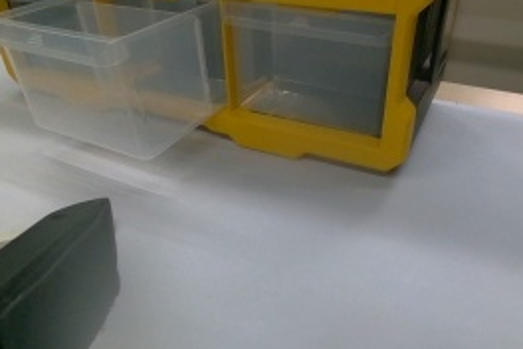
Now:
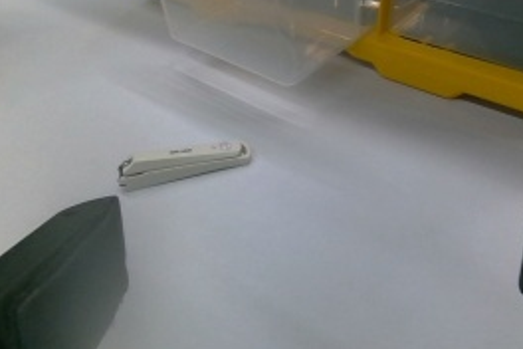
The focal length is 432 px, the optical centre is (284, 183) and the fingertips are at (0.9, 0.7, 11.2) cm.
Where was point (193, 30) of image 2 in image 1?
[59, 117]
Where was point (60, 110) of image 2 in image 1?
out of view
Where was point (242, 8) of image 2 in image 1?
[108, 96]
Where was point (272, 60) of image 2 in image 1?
[130, 138]
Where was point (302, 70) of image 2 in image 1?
[160, 145]
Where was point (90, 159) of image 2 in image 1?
out of view
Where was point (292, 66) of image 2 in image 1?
[149, 142]
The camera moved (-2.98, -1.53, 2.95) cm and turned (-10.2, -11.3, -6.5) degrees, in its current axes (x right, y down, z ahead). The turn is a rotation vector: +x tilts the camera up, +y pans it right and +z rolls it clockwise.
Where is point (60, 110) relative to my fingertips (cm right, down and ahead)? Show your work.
Match in image 1: out of view, so can't triangulate
Depth by eye ≈ 28.7 cm
Right of the camera = (x − centre x) × depth / focal length = (60 − 284) × 28.7 / 432 = -14.9 cm
Down from the camera = (y − centre y) × depth / focal length = (110 − 183) × 28.7 / 432 = -4.8 cm
From the fingertips = (right, down, depth) − fingertips = (-14.9, -4.8, 28.7) − (0.9, 0.7, 11.2) = (-15.8, -5.5, 17.5) cm
Would closing now pinch that exact spot? no
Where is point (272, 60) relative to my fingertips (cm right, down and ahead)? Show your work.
Match in image 1: (130, 138)
Lens distortion: small
Corrected for the turn = (130, 138) rotated by (10.2, 11.3, 6.5) degrees = (227, 50)
Disparity in x = 227 − 272 = -45 px
Pixels from centre = 227 − 284 = -57 px
Depth = (focal length × move right − pixels from centre × move ahead) / disparity = (432 × (-2.98) − (-57) × 2.95) / (-45) = (-1287.36 − (-168.15)) / (-45) = -1119.21 / (-45) = 24.9 cm
Right of the camera = (x − centre x) × depth / focal length = (272 − 284) × 24.9 / 432 = -0.7 cm
Down from the camera = (y − centre y) × depth / focal length = (60 − 183) × 24.9 / 432 = -7.1 cm
From the fingertips = (right, down, depth) − fingertips = (-0.7, -7.1, 24.9) − (0.9, 0.7, 11.2) = (-1.6, -7.8, 13.7) cm
Would closing now pinch that exact spot? no
